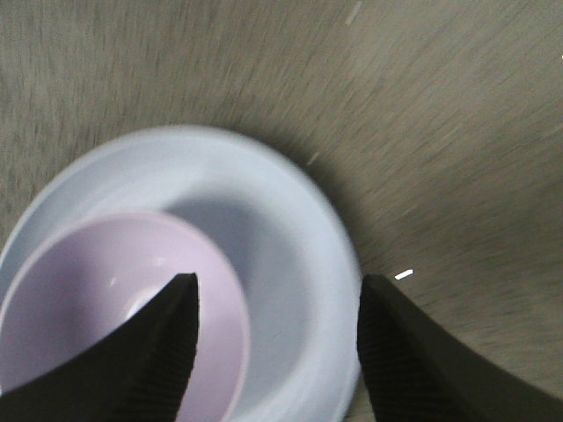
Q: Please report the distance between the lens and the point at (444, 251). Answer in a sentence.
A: I'd say 27.6 cm.
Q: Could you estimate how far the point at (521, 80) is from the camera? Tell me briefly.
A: Approximately 29.7 cm.
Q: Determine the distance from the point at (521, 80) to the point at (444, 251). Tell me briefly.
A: Somewhere around 12.9 cm.
